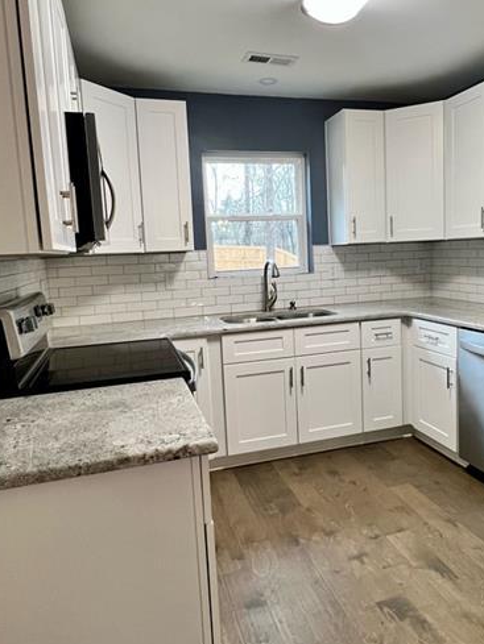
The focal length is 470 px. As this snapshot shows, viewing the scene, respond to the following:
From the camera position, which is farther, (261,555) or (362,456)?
(362,456)

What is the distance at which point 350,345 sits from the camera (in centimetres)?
312

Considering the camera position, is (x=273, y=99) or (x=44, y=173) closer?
(x=44, y=173)

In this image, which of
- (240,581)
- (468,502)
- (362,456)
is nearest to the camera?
(240,581)

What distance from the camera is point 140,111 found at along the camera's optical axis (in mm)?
2970

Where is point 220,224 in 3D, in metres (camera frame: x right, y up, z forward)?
(-0.14, 0.73, 3.51)

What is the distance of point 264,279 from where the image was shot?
3492 mm

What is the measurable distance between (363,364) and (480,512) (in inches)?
44.3

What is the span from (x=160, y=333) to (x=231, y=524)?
3.65ft

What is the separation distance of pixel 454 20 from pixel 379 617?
107 inches

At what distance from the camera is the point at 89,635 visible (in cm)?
119

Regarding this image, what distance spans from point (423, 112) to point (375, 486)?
8.24 feet

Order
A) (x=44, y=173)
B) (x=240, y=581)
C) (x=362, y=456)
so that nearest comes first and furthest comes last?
(x=44, y=173) < (x=240, y=581) < (x=362, y=456)

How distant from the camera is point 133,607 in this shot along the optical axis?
47.6 inches

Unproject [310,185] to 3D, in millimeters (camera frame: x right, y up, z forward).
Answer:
(539, 1062, 3595)

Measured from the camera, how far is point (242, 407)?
3006 mm

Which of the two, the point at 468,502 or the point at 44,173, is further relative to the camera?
the point at 468,502

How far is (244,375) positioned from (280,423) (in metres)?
0.41

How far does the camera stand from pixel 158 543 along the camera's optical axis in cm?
120

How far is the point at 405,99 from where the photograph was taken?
362 cm

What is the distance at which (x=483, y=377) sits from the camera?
2.54 meters

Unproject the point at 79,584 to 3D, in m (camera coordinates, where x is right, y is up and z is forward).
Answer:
(-0.37, -0.61, 1.17)

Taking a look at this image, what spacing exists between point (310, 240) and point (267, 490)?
1.87m
